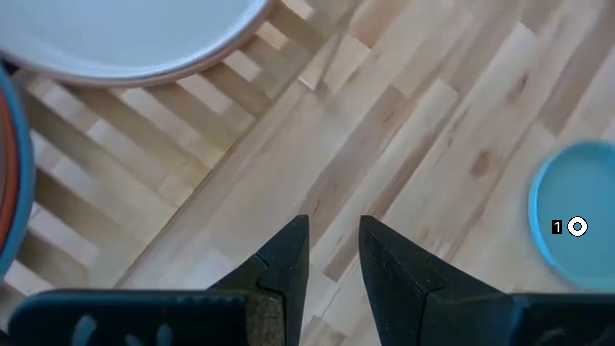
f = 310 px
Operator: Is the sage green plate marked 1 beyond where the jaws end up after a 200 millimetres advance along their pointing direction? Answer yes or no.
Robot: yes
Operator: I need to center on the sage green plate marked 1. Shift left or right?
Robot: Relative to my fingers, the sage green plate marked 1 is on my right.
